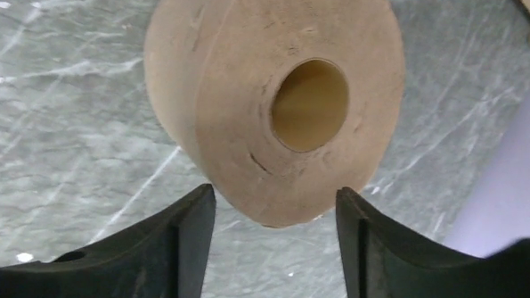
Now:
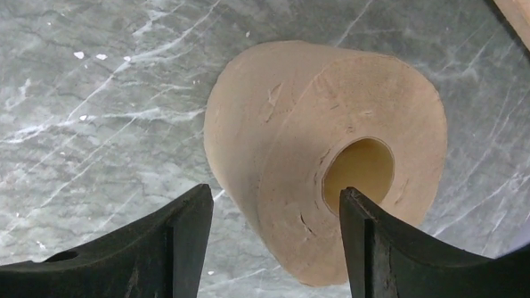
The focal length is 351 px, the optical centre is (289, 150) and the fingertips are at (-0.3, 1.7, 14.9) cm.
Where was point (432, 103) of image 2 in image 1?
[383, 14]
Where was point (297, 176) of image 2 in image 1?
[238, 110]
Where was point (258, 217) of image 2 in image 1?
[202, 159]
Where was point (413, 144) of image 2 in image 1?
[367, 62]
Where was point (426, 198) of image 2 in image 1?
[388, 122]
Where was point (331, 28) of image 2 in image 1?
out of view
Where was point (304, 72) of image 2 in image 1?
out of view
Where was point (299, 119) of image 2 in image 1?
[229, 42]
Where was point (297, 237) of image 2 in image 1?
[251, 177]
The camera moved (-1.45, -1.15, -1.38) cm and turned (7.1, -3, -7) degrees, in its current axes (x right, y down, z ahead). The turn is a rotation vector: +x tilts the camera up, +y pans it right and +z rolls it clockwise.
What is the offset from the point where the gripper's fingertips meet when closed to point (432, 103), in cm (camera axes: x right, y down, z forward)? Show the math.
In image 1: (383, 14)
Lens distortion: small
Without the rotation = (383, 14) rotated by (-7.1, 3, 7) degrees = (412, 73)
Parallax in y = 73 - 103 = -30 px
Pixels from centre = 73 - 150 = -77 px
Depth = (focal length * move down - pixels from centre * move ahead) / parallax = (351 * (-1.15) - (-77) * (-1.38)) / (-30) = (-403.65 - 106.26) / (-30) = -509.91 / (-30) = 17.0 cm
Right of the camera = (x - centre x) * depth / focal length = (432 - 289) * 17.0 / 351 = 6.9 cm
Down from the camera = (y - centre y) * depth / focal length = (103 - 150) * 17.0 / 351 = -2.3 cm
From the fingertips = (right, down, depth) - fingertips = (6.9, -2.3, 17.0) - (-0.3, 1.7, 14.9) = (7.2, -4.0, 2.1) cm
Between the fingers? no
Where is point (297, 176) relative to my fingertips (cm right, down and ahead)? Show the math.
In image 1: (238, 110)
Lens distortion: small
Without the rotation = (238, 110) rotated by (-7.1, 3, 7) degrees = (259, 149)
Parallax in x = 259 - 297 = -38 px
Pixels from centre = 259 - 289 = -30 px
Depth = (focal length * move right - pixels from centre * move ahead) / parallax = (351 * (-1.45) - (-30) * (-1.38)) / (-38) = (-508.95 - 41.4) / (-38) = -550.35 / (-38) = 14.5 cm
Right of the camera = (x - centre x) * depth / focal length = (297 - 289) * 14.5 / 351 = 0.3 cm
Down from the camera = (y - centre y) * depth / focal length = (176 - 150) * 14.5 / 351 = 1.1 cm
From the fingertips = (right, down, depth) - fingertips = (0.3, 1.1, 14.5) - (-0.3, 1.7, 14.9) = (0.6, -0.6, -0.4) cm
Between the fingers? yes
